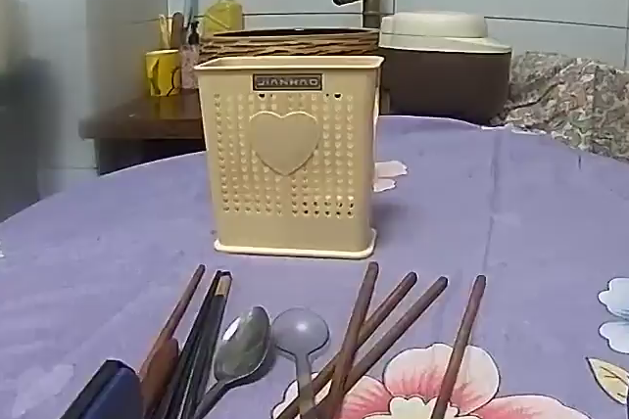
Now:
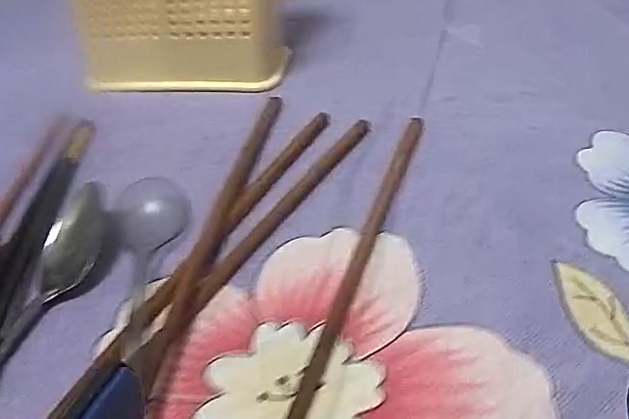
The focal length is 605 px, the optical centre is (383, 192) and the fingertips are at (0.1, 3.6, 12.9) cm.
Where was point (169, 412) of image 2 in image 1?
out of view
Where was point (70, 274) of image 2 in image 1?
[246, 367]
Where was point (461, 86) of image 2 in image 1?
[510, 255]
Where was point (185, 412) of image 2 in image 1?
out of view
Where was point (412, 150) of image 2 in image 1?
[480, 296]
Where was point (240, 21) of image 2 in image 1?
[347, 204]
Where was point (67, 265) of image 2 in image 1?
[246, 361]
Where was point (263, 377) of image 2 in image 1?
out of view
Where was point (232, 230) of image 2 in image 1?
[362, 343]
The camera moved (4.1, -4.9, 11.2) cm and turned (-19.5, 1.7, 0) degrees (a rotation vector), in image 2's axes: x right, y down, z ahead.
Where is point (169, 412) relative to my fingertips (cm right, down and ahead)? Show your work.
Same point in image 1: out of view, so can't triangulate
Depth ≈ 18.4 cm
Right of the camera ≈ -7.2 cm
Down from the camera ≈ 7.4 cm
From the fingertips = (right, down, depth) − fingertips = (-7.2, 7.4, 18.4) − (0.1, 3.6, 12.9) = (-7.3, 3.8, 5.5) cm
Between the fingers? no
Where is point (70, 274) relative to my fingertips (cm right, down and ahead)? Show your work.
Same point in image 1: (246, 367)
Lens distortion: too large to triangulate
Depth ≈ 21.9 cm
Right of the camera ≈ -12.7 cm
Down from the camera ≈ 3.3 cm
From the fingertips = (right, down, depth) − fingertips = (-12.7, 3.3, 21.9) − (0.1, 3.6, 12.9) = (-12.8, -0.3, 9.0) cm
Between the fingers? no
